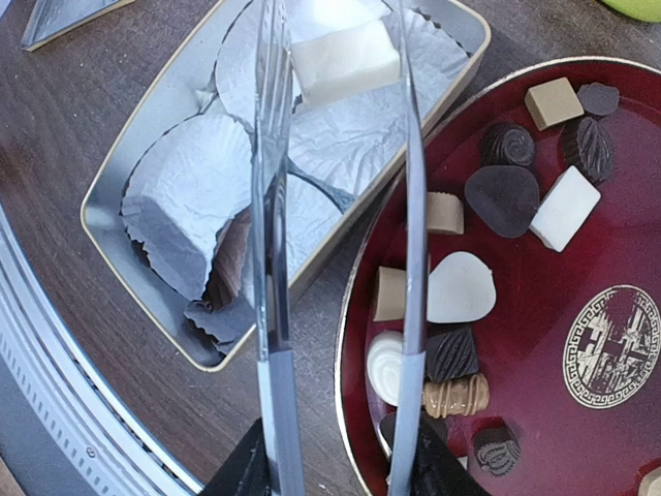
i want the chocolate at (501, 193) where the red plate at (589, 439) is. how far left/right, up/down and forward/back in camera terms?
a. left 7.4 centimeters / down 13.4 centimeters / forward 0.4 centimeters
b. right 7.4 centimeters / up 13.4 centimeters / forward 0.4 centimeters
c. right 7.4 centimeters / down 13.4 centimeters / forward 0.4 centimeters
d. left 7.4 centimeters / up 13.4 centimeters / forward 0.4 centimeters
c
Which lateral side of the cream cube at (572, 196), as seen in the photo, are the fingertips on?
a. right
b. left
b
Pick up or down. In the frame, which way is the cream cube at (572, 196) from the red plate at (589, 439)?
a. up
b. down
a
